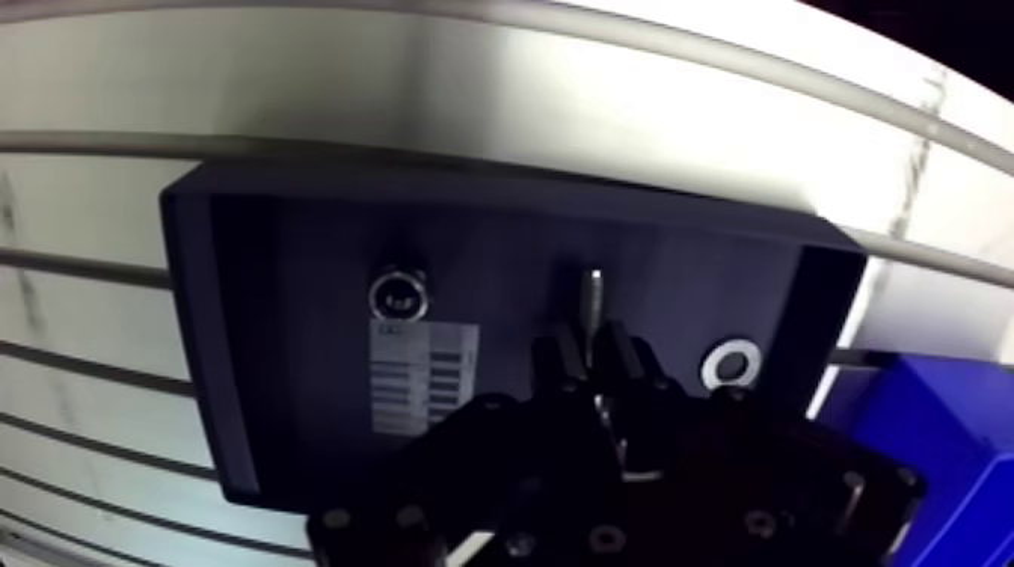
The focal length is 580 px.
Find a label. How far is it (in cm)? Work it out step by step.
Location: (424, 352)
Edges: (370, 376), (472, 380)
Span in pixels = √((472 − 370)² + (380 − 376)²) = 102 px
Real span ≈ 3.6 cm
Distance = focal length × real span ÷ span in pixels = 580 × 3.6 ÷ 102 = 20.5 cm
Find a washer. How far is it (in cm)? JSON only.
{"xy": [741, 347], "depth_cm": 19.1}
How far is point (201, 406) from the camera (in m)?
0.174
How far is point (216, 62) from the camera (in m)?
0.152
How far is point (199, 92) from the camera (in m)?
0.156
